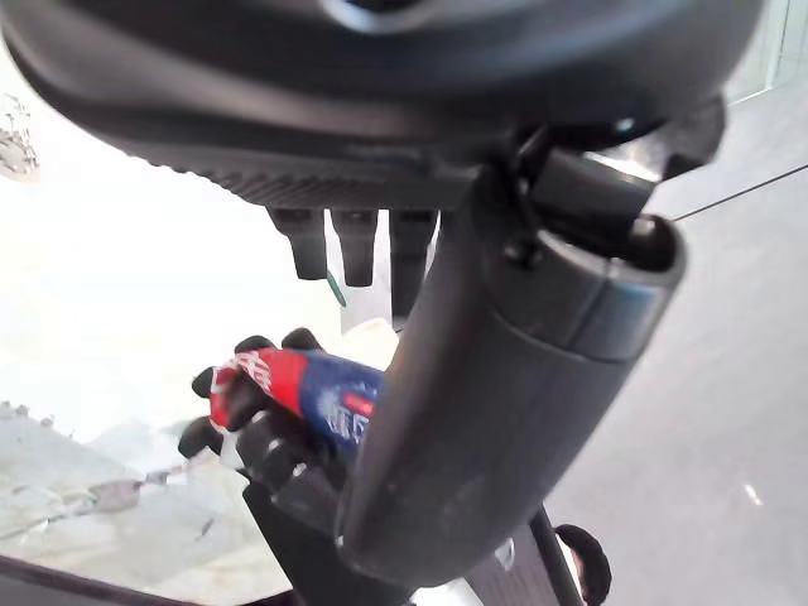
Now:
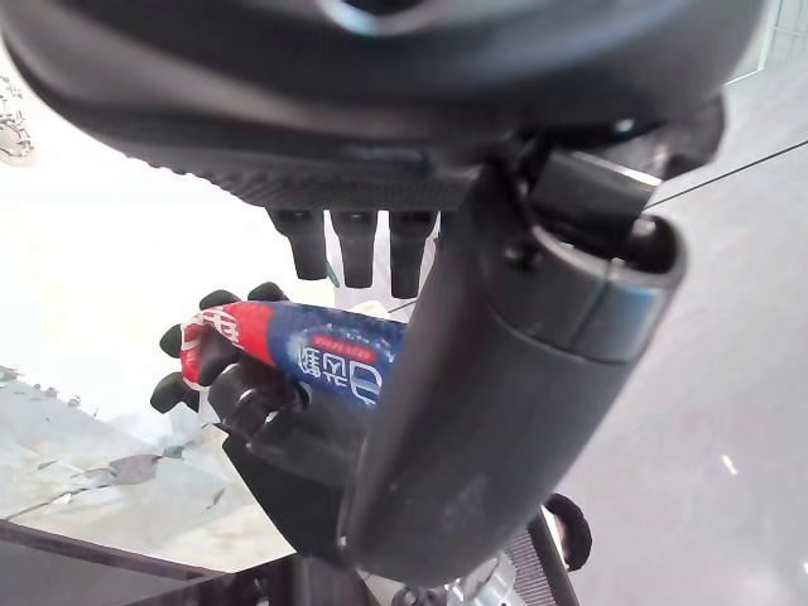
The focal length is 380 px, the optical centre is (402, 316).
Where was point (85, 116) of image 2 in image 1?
on the gripper
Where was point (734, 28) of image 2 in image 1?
on the gripper
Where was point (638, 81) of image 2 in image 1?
on the gripper
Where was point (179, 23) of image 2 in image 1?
on the gripper
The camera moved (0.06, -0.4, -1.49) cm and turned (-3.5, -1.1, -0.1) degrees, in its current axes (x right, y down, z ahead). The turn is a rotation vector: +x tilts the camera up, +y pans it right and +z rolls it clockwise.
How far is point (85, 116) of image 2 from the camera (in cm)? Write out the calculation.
Same point in image 1: it moves with the camera, so can't triangulate
Estimated depth ~ 5.0 cm
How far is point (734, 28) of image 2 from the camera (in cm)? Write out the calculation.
Same point in image 1: it moves with the camera, so can't triangulate
Estimated depth ~ 4.3 cm
